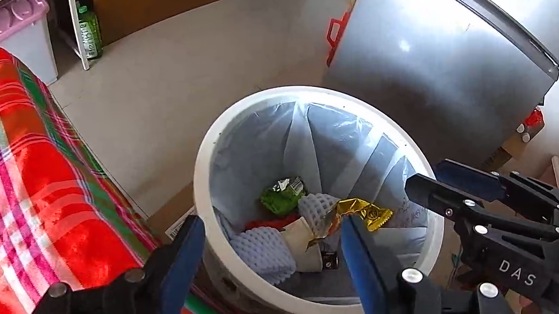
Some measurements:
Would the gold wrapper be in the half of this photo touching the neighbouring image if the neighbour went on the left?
no
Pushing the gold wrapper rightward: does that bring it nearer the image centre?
no
